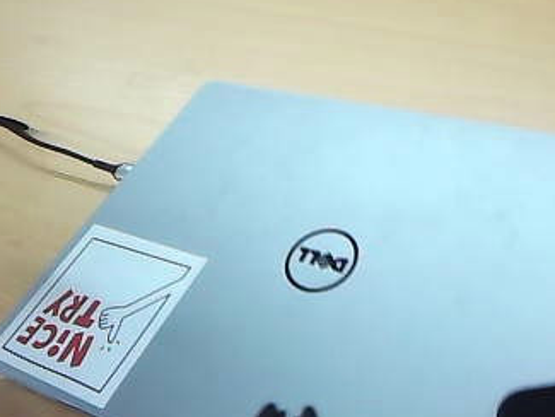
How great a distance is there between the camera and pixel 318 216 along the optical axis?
0.430 meters

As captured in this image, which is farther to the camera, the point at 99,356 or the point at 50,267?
the point at 50,267

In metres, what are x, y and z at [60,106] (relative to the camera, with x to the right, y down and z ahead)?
(-0.168, -0.080, 0.625)

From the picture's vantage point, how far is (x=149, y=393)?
393 millimetres

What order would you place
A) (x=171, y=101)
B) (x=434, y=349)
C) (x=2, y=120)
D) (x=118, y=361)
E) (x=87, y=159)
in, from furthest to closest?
(x=2, y=120), (x=171, y=101), (x=87, y=159), (x=118, y=361), (x=434, y=349)

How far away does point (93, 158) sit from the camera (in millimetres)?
567

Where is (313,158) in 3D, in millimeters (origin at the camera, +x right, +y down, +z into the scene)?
(21, -30, 462)

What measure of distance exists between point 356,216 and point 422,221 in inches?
1.50

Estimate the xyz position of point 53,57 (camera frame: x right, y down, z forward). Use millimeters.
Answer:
(-190, -130, 680)

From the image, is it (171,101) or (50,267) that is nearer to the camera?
(50,267)

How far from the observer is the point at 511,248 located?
37.3 centimetres

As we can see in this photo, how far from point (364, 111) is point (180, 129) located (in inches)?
5.00

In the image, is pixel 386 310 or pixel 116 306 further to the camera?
pixel 116 306

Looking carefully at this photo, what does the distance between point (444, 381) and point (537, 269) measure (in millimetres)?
71

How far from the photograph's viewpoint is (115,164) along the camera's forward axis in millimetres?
534

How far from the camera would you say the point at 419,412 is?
0.338 m

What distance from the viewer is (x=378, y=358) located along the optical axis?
1.185 feet

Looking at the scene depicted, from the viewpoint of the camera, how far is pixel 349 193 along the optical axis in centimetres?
43.3

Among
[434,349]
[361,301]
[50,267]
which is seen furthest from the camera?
[50,267]

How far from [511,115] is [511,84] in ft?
0.093

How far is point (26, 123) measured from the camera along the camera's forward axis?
2.033ft

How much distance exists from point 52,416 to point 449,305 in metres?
0.216

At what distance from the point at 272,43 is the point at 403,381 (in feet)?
1.059
